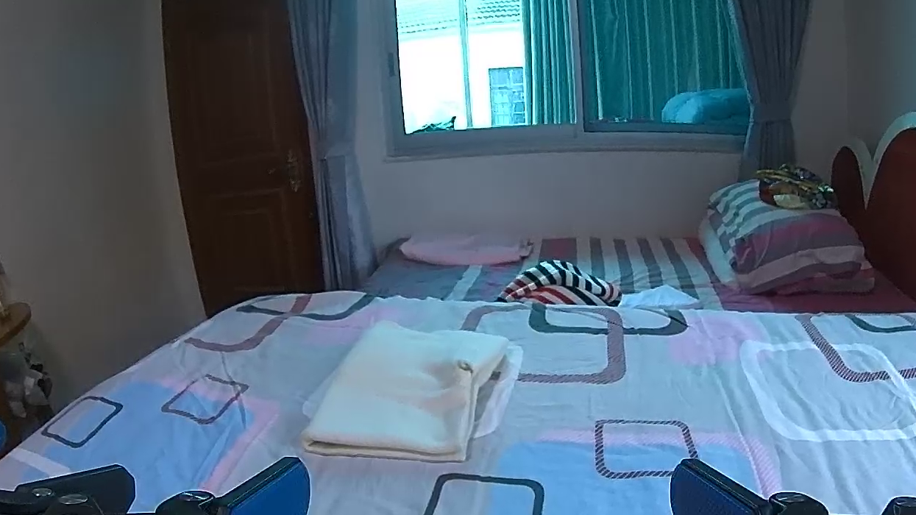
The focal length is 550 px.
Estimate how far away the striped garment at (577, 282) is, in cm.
147.4
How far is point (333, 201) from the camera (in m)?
2.350
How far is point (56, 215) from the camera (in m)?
1.902
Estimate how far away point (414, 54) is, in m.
2.350
